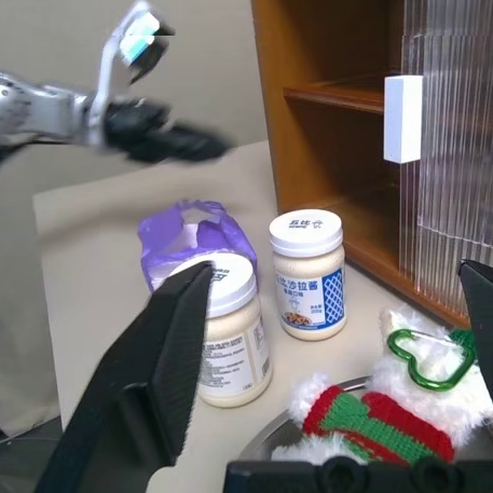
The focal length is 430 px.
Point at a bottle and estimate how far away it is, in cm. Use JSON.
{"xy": [305, 237], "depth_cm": 29.5}
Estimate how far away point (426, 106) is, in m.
0.271
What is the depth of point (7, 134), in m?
0.394
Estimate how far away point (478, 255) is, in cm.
27.4
